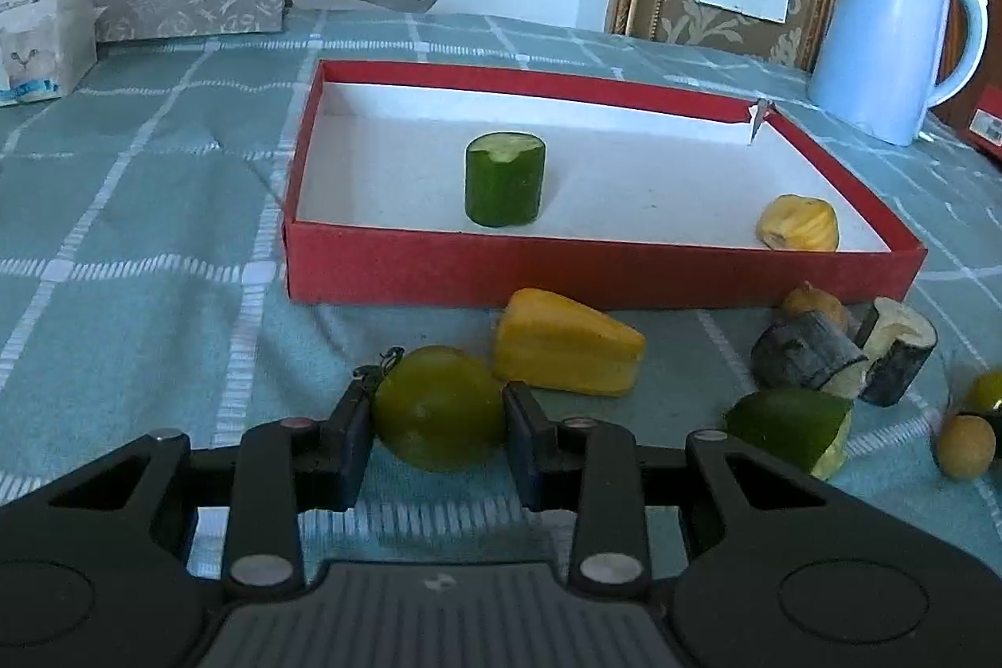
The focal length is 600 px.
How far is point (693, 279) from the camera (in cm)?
21.8
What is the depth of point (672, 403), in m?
0.188
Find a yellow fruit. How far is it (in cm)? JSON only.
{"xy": [795, 223], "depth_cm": 26.6}
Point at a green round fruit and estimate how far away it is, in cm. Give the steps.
Position in the image: (436, 406)
Edge pixels: (395, 365), (487, 457)
Span in pixels = sqrt((487 - 395)^2 + (457 - 365)^2) = 130 px
Real span: about 3.1 cm
Distance = focal length * real span / span in pixels = 600 * 3.1 / 130 = 14.3 cm
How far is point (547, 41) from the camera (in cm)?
58.2
